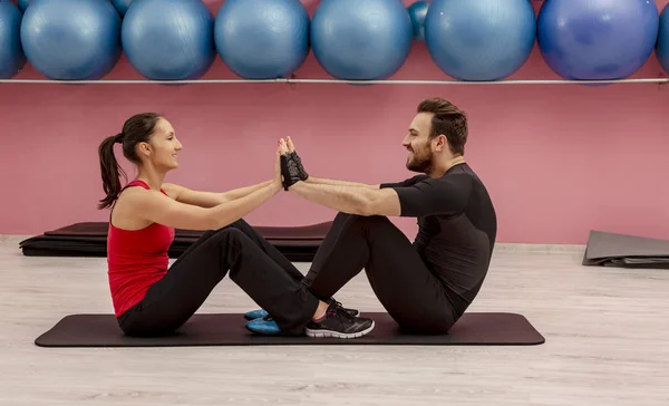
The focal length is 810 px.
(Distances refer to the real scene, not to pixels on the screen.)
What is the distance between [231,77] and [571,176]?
2.04 m

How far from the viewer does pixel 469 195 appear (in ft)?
8.80

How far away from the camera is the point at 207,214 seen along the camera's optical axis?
264 centimetres

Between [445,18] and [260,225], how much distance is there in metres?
1.67

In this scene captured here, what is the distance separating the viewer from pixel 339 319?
282cm

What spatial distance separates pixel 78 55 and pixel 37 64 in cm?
26

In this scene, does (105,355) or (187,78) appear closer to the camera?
(105,355)

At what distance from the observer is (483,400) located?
87.7 inches

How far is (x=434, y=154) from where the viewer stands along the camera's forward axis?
2803 mm

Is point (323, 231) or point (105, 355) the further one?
point (323, 231)

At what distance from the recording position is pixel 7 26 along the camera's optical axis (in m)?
4.23

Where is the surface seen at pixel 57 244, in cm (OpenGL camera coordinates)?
(-149, -23, -437)

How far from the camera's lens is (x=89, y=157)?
4828 mm

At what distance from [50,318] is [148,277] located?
63 centimetres

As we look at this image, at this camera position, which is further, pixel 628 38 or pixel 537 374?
pixel 628 38

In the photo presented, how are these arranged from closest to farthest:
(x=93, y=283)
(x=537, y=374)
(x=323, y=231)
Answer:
(x=537, y=374), (x=93, y=283), (x=323, y=231)

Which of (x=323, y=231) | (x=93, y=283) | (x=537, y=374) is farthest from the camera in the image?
(x=323, y=231)

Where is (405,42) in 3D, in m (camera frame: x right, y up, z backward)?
(0.36, 0.81, -4.11)

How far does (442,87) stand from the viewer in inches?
182

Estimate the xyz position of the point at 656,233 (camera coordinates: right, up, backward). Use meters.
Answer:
(1.82, -0.17, -4.60)

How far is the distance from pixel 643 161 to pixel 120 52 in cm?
297

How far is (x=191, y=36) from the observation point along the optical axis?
4.07 metres

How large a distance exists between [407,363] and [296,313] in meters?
0.42
